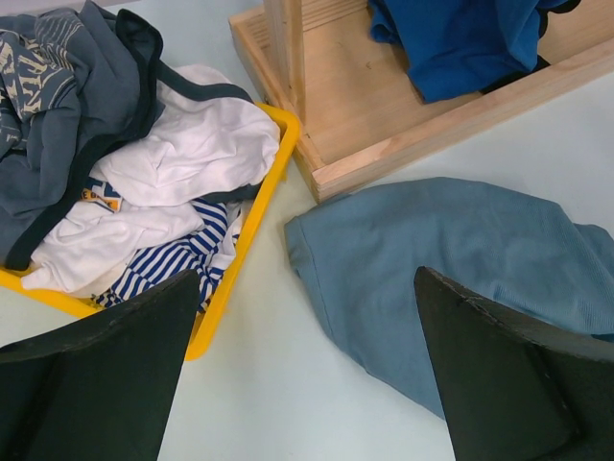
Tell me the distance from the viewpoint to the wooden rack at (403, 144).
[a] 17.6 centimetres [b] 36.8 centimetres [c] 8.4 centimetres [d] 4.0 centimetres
b
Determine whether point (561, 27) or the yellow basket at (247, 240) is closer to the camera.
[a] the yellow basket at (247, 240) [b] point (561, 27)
a
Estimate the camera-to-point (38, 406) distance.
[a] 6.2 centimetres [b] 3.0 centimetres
a
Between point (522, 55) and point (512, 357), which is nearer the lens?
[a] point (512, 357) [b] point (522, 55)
a
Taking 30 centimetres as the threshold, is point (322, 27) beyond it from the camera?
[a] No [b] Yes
b
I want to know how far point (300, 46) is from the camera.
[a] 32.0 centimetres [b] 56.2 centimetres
a
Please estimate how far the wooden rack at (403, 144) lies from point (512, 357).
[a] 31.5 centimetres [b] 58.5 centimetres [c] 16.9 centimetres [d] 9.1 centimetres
a
